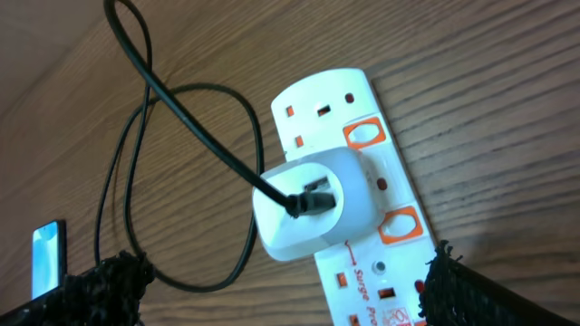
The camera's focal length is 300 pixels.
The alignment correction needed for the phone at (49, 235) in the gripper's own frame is 316 mm left and 178 mm down.
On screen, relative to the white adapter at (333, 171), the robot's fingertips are lower.
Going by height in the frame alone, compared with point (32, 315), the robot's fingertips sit higher.
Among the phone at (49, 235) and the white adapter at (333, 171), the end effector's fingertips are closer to the white adapter.
